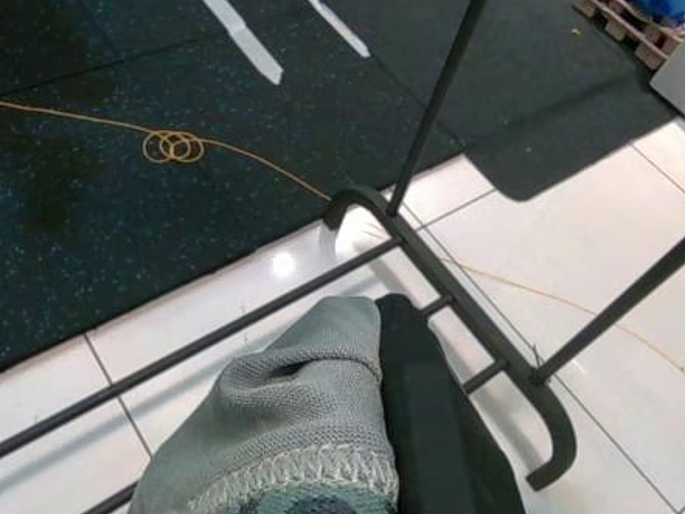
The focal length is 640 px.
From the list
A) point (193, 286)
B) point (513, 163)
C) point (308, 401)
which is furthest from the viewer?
point (513, 163)

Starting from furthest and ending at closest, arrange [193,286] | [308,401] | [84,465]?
[193,286] > [84,465] > [308,401]

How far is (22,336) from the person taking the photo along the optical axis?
769 millimetres

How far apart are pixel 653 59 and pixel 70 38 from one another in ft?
3.998

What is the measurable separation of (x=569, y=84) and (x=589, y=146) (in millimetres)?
170

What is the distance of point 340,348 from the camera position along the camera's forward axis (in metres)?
0.083

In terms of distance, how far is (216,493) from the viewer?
0.071 meters

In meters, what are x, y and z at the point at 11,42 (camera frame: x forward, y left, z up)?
(1.021, 0.558, 0.362)

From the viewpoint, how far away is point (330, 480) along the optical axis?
0.215 ft

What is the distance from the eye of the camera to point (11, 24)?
1043 millimetres

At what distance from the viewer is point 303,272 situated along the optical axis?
927 mm

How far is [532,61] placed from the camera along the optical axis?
1.329 m

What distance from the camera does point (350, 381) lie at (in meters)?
0.079

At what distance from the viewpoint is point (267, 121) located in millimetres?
1055

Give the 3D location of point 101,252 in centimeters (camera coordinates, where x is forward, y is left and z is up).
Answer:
(85.7, 33.4, 0.7)

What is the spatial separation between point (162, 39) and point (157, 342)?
58.6cm

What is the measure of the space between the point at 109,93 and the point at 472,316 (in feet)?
2.231

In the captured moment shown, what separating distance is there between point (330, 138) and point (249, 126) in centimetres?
13.9

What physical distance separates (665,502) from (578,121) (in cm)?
72.3

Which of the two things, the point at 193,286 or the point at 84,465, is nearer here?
the point at 84,465

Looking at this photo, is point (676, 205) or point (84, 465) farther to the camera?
point (676, 205)

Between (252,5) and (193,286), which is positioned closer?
(193,286)

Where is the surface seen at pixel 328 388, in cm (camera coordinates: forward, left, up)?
(7.7, 0.2, -1.6)
